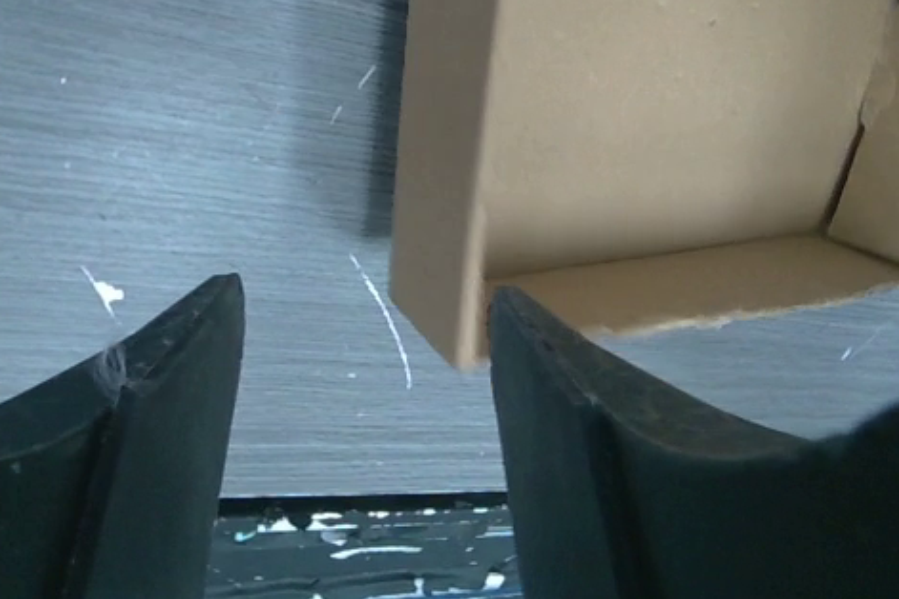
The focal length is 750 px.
Input: Is the box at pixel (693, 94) right of the gripper or left of it?
Output: Right.
Input: How much farther forward along the gripper's axis is the box than the fingertips in cm?
Output: ~16.7 centimeters.
